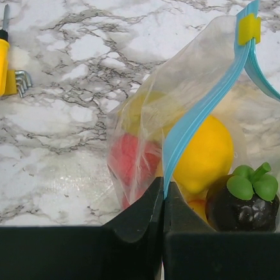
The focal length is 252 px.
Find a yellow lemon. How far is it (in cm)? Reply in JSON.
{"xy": [206, 153], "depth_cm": 23.0}
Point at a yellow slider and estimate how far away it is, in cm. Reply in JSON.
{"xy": [248, 29], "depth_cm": 13.0}
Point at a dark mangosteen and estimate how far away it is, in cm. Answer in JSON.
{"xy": [244, 203], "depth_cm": 20.1}
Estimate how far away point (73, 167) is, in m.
0.34
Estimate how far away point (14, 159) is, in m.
0.33
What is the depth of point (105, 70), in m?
0.37
